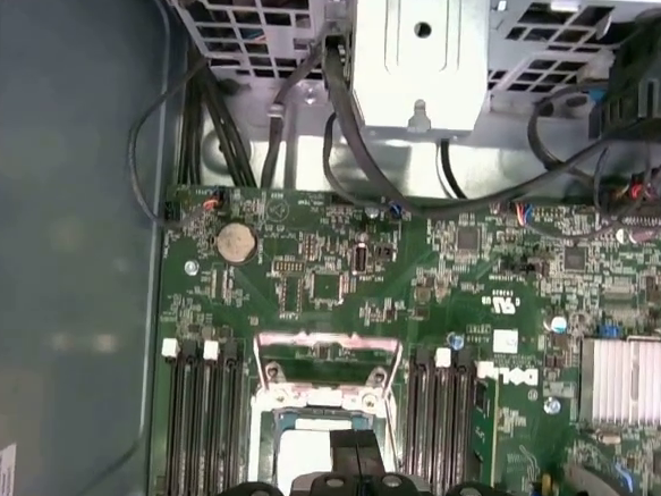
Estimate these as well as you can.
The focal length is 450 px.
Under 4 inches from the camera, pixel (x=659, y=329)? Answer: no
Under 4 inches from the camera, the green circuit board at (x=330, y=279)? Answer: no
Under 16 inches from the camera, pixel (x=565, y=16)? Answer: yes
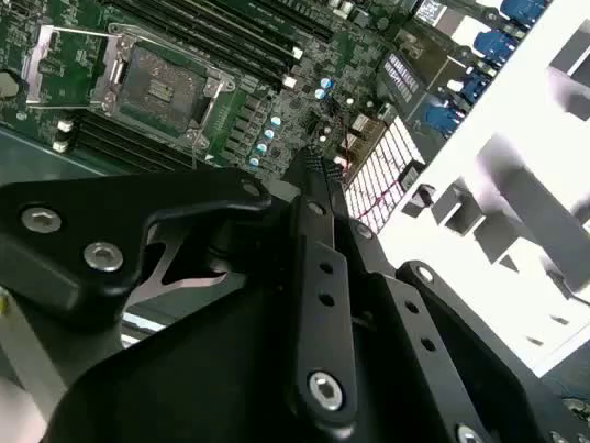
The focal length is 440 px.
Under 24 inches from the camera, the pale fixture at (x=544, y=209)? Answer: yes
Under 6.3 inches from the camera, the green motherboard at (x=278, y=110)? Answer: no
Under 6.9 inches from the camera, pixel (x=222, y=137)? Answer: no
